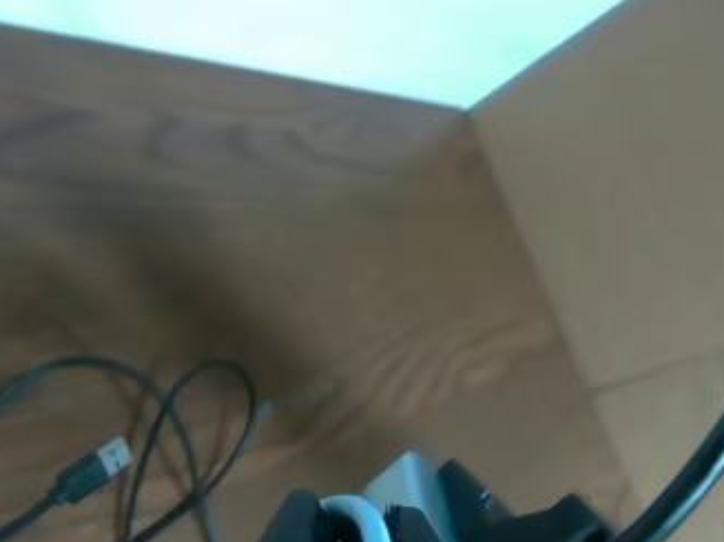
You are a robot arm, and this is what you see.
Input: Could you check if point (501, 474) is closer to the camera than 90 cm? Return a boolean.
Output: true
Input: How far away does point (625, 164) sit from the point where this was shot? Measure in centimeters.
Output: 88.0
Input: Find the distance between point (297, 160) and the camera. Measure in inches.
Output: 26.8
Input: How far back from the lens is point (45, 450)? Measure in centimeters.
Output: 39.3
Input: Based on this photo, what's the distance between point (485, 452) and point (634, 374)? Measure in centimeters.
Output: 29.1
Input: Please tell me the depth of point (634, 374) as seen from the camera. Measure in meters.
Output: 0.890
